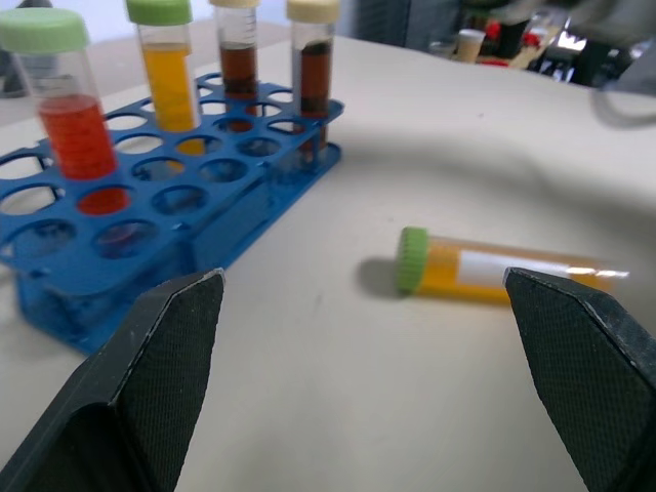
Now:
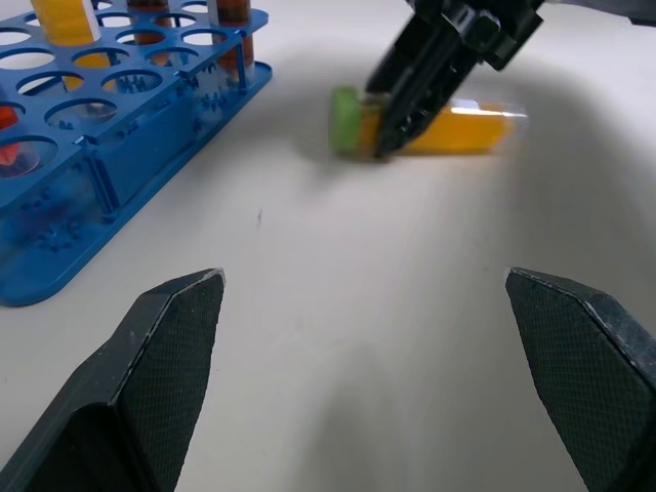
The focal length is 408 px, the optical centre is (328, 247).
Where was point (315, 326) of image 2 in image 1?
[362, 418]
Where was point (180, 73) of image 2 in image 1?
[264, 163]
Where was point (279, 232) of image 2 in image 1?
[336, 317]
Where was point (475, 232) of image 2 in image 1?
hidden
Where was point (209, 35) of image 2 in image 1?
[291, 123]
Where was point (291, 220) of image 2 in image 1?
[348, 306]
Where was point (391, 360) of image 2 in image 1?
[430, 464]
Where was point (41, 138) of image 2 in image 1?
[147, 222]
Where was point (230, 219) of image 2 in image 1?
[293, 299]
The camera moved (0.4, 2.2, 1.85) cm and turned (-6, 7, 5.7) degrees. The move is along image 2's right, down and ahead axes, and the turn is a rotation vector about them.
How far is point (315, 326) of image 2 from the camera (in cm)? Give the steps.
Same point in image 1: (362, 418)
Lens distortion: small
Without the rotation = (362, 418) rotated by (6, -7, -5.7) degrees = (326, 367)
Parallax in y = 367 − 326 = 41 px
Pixels from centre = 367 − 247 = 120 px
Depth = (focal length × move down − pixels from centre × move ahead) ÷ parallax = (408 × 2.2 − 120 × 1.85) ÷ 41 = (897.6 − 222) ÷ 41 = 675.6 ÷ 41 = 16.5 cm
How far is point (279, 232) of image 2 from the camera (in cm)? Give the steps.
Same point in image 1: (336, 317)
Lens distortion: small
Without the rotation = (336, 317) rotated by (6, -7, -5.7) degrees = (291, 275)
Parallax in y = 275 − 232 = 43 px
Pixels from centre = 275 − 247 = 28 px
Depth = (focal length × move down − pixels from centre × move ahead) ÷ parallax = (408 × 2.2 − 28 × 1.85) ÷ 43 = (897.6 − 51.8) ÷ 43 = 845.8 ÷ 43 = 19.7 cm
